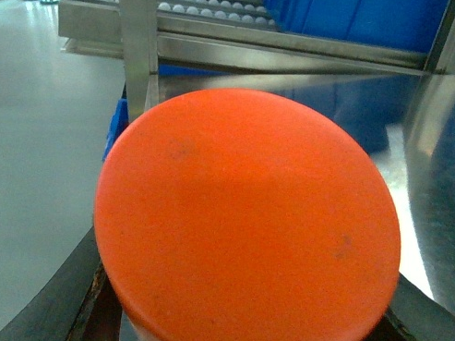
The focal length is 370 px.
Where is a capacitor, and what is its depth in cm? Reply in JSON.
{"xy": [248, 215], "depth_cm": 6.2}
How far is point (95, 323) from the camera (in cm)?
6.7
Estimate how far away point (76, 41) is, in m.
0.766
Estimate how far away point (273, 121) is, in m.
0.067
